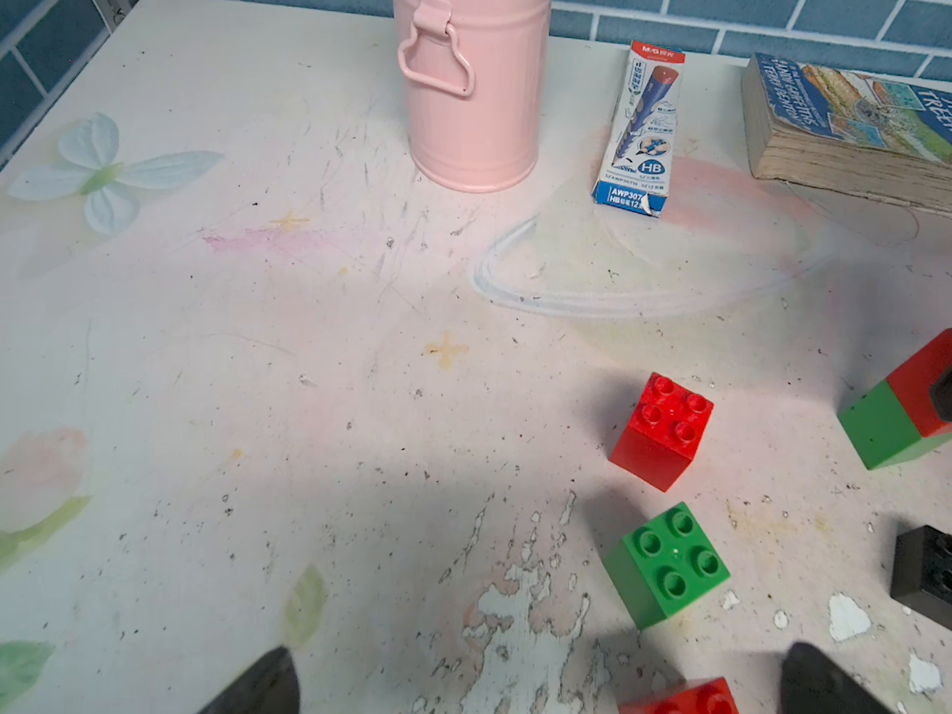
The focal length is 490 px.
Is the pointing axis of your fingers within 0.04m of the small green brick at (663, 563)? nope
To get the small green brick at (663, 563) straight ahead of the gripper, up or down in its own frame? down
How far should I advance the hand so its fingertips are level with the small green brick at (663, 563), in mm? 78mm
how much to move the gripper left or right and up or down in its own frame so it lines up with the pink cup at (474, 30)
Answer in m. 0.03m to the left / 0.12m up
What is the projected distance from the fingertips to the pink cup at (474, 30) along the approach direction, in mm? 249mm
